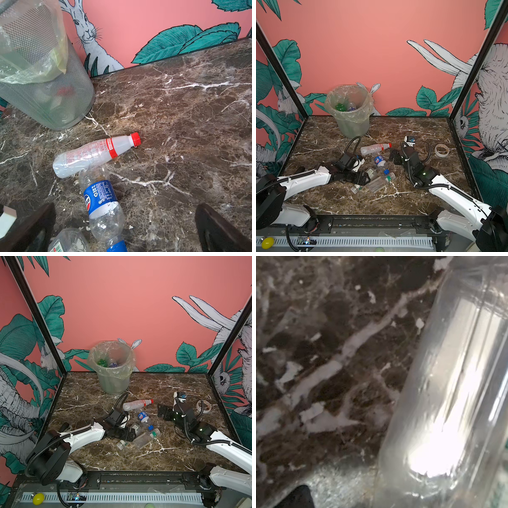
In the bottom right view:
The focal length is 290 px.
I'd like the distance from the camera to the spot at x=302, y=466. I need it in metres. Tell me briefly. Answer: From the lens, the spot at x=302, y=466 is about 0.129m away.
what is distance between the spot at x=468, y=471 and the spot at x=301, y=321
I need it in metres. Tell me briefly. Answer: Between the spot at x=468, y=471 and the spot at x=301, y=321, the distance is 0.078m.
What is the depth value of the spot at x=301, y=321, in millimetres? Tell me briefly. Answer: From the lens, the spot at x=301, y=321 is about 116mm away.
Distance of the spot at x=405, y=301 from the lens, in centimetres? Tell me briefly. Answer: Along the camera's viewing axis, the spot at x=405, y=301 is 12.2cm out.
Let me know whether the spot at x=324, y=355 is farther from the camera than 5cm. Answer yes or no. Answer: yes
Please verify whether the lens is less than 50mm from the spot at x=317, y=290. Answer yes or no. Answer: no
